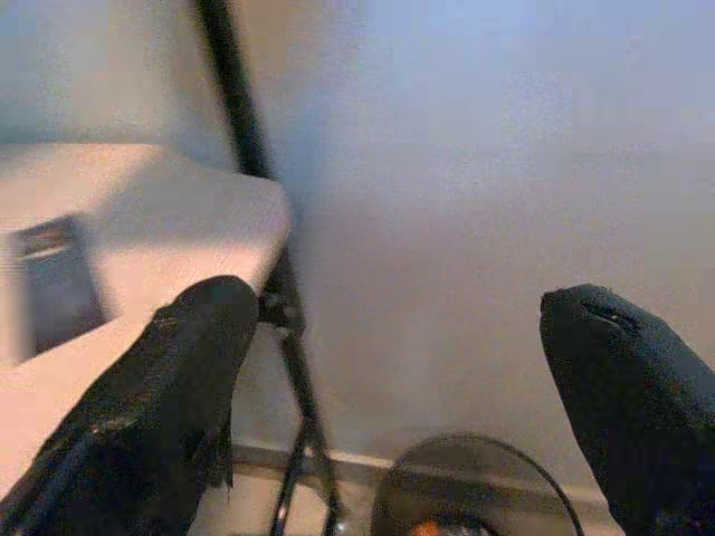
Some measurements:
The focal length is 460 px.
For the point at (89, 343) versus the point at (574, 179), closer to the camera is the point at (89, 343).
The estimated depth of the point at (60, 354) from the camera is 8.8 in.
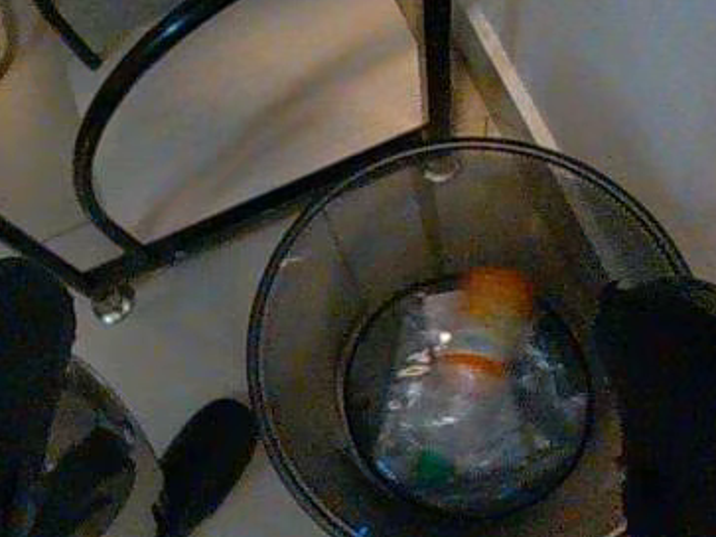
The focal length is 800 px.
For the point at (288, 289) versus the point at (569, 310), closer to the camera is the point at (288, 289).
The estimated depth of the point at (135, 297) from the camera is 30.8 in.
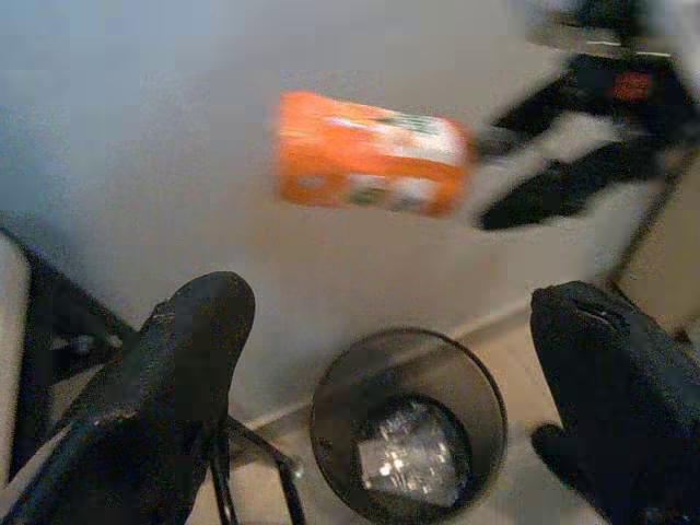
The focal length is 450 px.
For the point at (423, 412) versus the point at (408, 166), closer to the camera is the point at (408, 166).
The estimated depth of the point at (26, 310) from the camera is 10.2 in.
